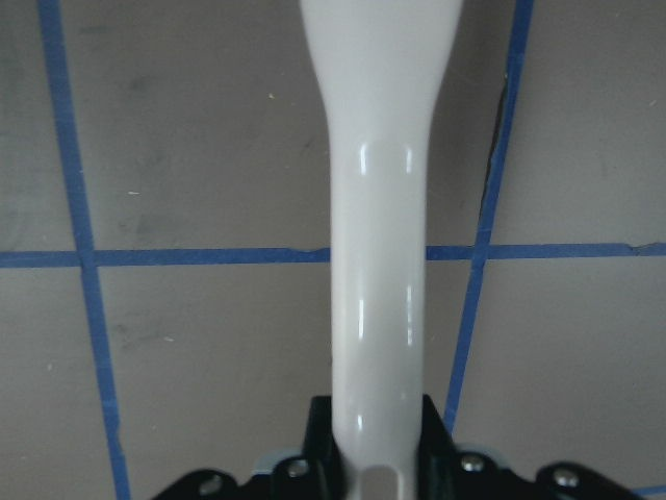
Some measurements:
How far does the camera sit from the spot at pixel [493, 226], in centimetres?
About 30.1cm
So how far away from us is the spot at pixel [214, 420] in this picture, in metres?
About 0.333m
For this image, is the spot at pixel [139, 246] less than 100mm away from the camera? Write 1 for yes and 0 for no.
0
